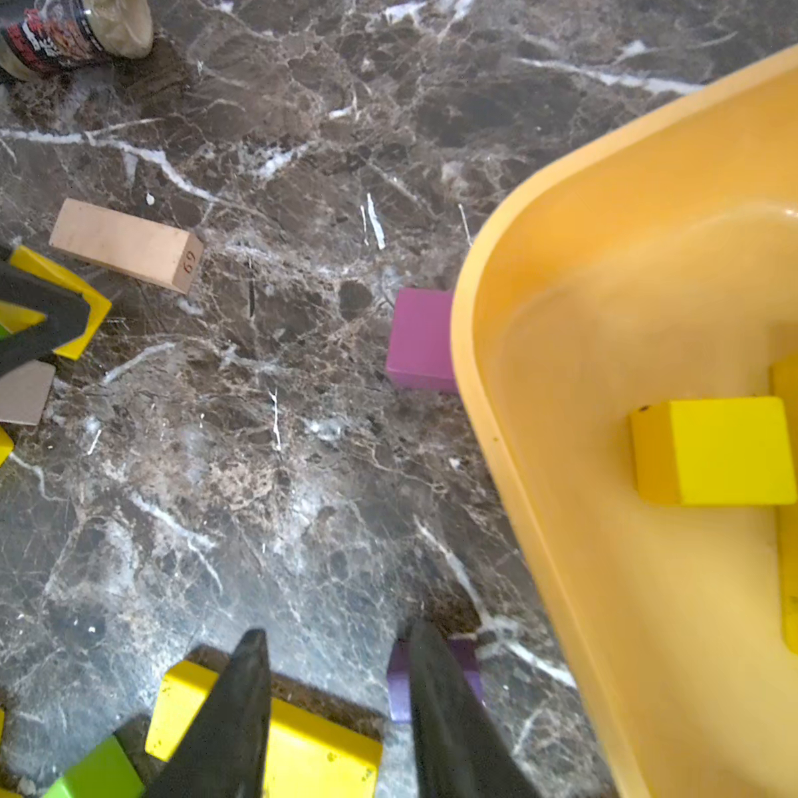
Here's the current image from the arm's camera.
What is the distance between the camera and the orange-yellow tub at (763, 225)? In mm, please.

~164 millimetres.

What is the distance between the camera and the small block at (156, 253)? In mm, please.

~209 millimetres.

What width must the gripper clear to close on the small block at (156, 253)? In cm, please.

~2.6 centimetres.

